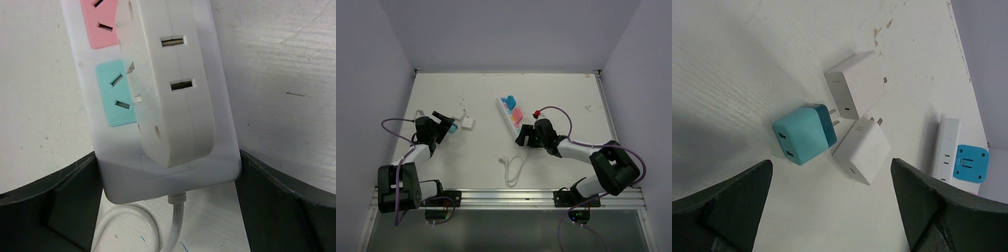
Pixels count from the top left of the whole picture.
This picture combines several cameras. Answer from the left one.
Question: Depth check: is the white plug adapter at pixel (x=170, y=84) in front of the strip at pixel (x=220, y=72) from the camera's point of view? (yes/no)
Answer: yes

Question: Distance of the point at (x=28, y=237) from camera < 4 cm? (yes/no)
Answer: no

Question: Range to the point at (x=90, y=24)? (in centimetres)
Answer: 11.9

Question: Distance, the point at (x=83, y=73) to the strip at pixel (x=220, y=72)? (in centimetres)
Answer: 7.2

